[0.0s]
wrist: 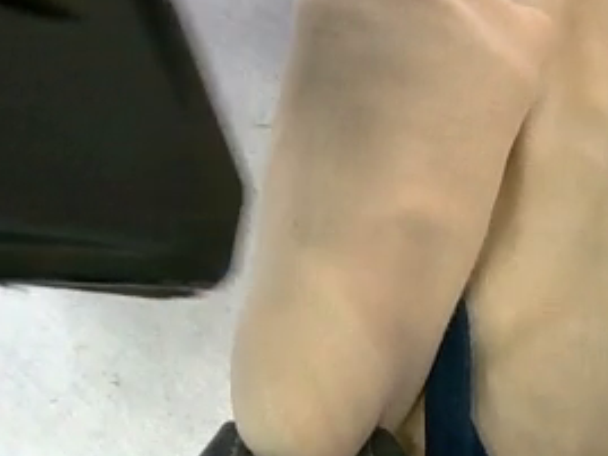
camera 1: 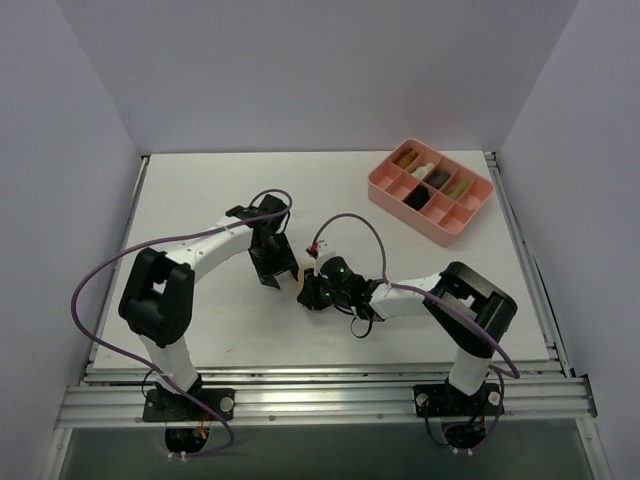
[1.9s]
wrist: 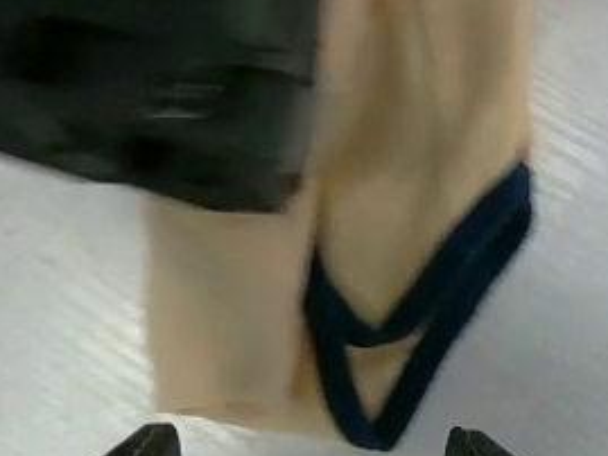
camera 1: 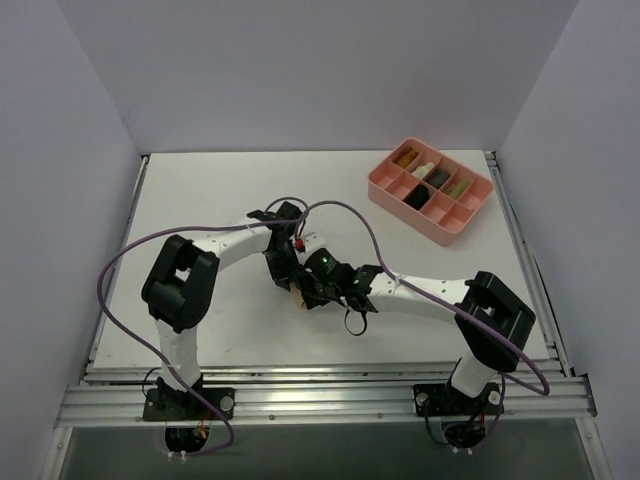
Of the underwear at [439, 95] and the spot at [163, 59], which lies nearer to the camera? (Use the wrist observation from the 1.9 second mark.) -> The spot at [163, 59] is nearer.
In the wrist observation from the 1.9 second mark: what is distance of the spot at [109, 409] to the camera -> About 0.205m.
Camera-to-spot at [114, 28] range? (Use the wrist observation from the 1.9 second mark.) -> 0.084m.
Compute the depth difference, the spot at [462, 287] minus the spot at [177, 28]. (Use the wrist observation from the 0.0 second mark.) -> By about 0.050m.
